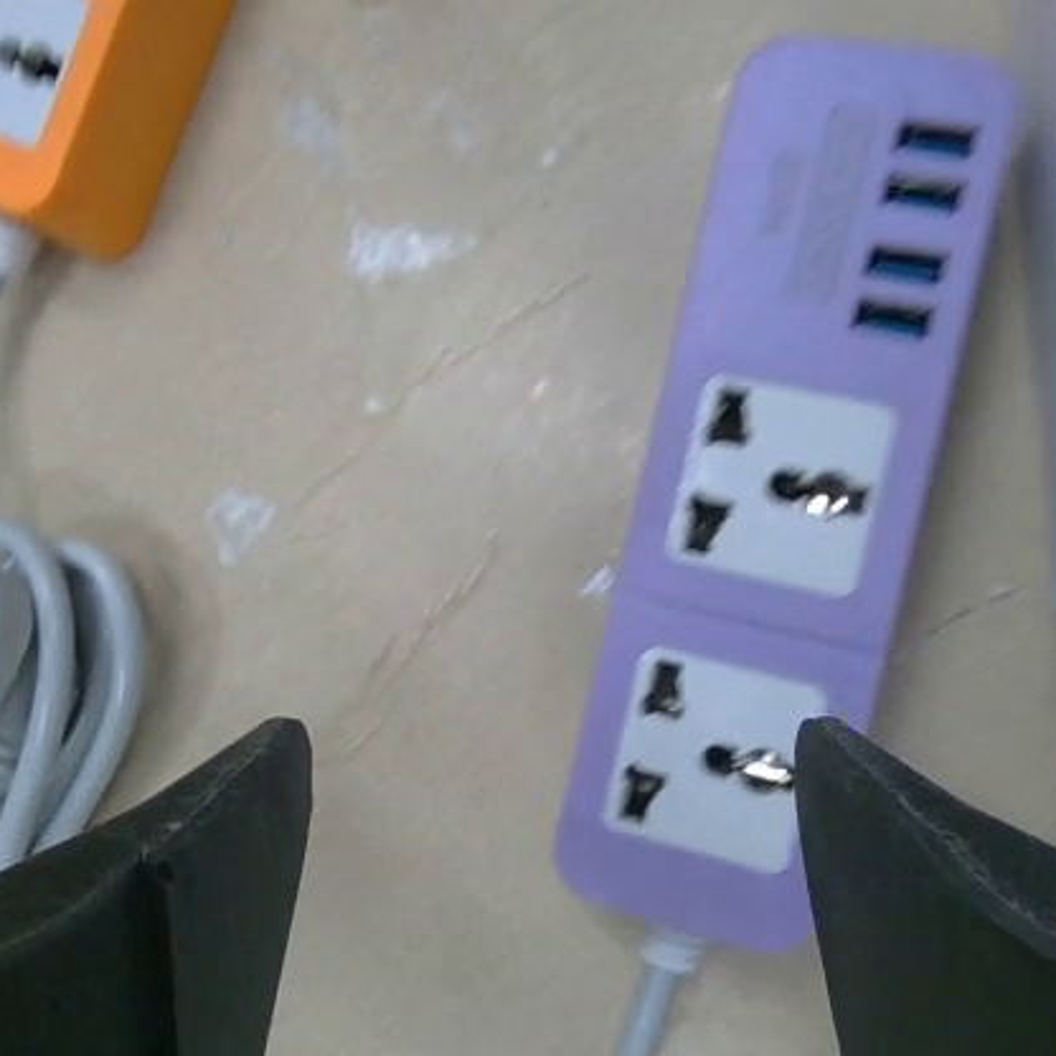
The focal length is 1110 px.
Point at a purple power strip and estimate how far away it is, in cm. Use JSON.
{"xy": [869, 133], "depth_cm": 18.9}
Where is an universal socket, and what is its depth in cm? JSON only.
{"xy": [831, 290], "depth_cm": 19.0}
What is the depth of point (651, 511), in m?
0.197
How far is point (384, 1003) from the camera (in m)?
0.241
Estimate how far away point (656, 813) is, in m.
0.196
